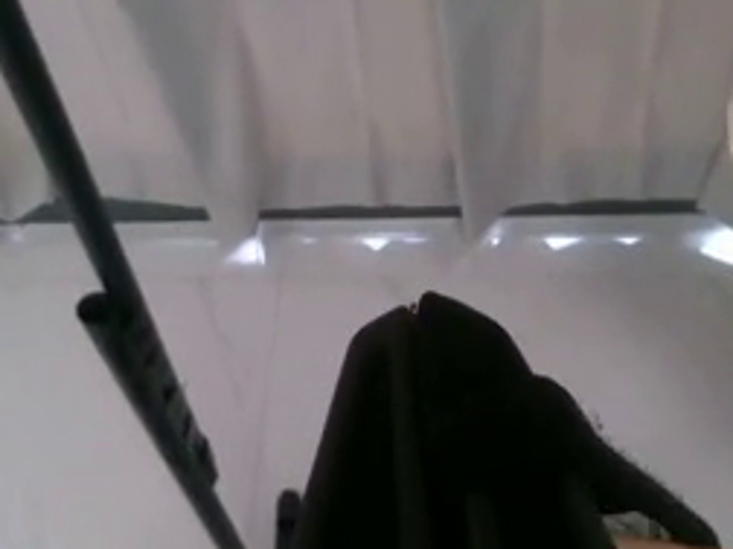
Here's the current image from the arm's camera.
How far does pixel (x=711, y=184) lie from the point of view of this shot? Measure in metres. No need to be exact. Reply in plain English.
Around 1.5 meters.
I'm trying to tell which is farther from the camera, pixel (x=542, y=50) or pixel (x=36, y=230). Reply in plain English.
Pixel (x=36, y=230) lies farther out.
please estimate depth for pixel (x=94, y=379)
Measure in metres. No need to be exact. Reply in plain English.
I'd say 1.4 meters.
